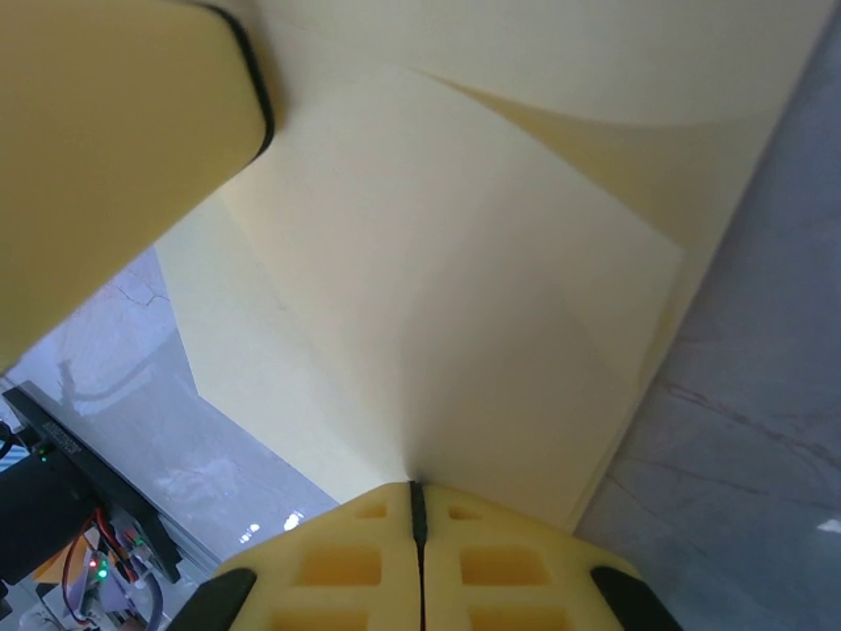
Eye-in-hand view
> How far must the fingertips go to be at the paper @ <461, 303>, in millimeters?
47 millimeters
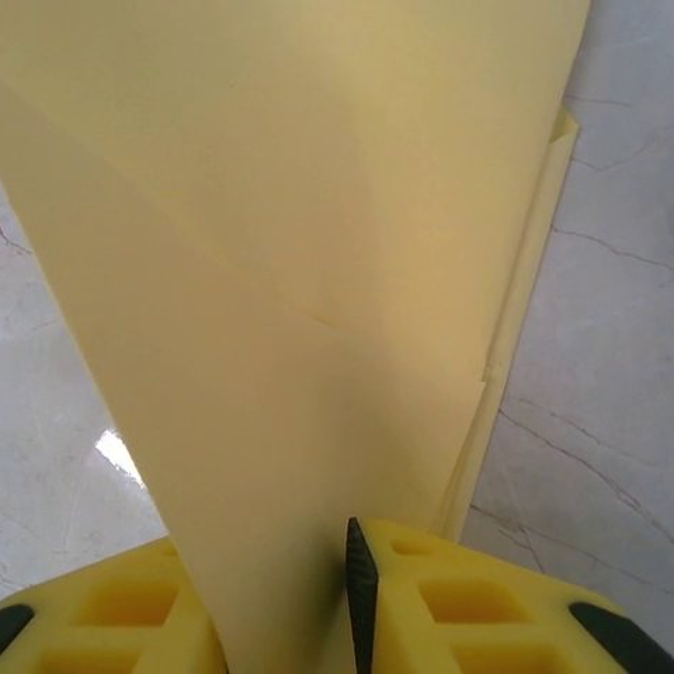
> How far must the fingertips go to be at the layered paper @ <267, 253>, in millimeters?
52 millimeters
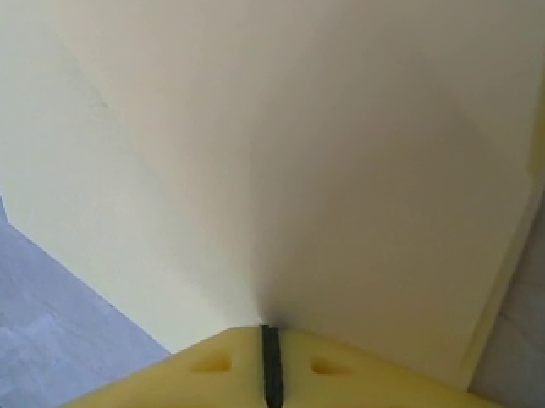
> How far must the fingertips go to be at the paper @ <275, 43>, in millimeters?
50 millimeters
